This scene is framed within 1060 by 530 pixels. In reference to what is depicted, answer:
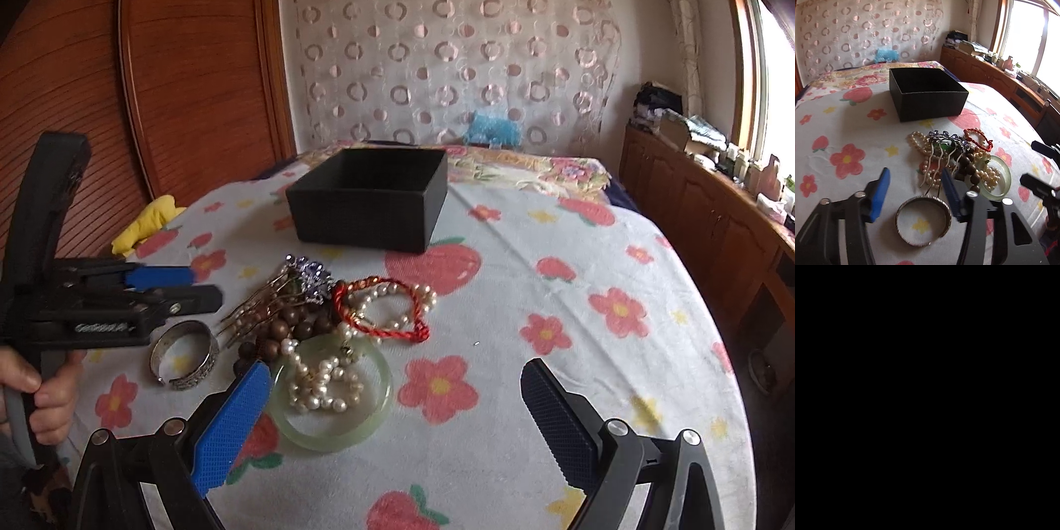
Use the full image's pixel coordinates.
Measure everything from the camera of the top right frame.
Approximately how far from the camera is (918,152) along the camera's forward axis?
0.18 meters

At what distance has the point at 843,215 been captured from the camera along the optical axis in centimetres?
5.1

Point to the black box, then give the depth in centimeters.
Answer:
[928,95], 19.0 centimeters

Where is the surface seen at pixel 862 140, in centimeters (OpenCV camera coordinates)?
(-9.9, 1.1, 17.2)

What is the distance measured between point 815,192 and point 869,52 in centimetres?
206.7

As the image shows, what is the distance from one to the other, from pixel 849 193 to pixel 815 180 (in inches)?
2.38

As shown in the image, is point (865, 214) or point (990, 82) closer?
point (865, 214)

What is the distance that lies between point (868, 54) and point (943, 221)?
7.002 feet

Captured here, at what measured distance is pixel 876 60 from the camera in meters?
1.60

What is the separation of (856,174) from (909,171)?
7.0 cm

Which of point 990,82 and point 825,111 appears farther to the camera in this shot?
point 990,82

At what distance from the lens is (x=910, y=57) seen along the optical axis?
1827 millimetres

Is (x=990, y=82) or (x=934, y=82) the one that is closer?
(x=934, y=82)

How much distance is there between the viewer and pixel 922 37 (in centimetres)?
162.7

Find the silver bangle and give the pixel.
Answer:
[923, 220]

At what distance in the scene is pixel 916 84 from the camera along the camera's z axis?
0.29 meters

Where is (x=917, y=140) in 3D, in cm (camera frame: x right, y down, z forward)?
(-1.5, 1.2, 19.2)

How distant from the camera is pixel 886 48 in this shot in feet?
5.22

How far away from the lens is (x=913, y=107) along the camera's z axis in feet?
0.65
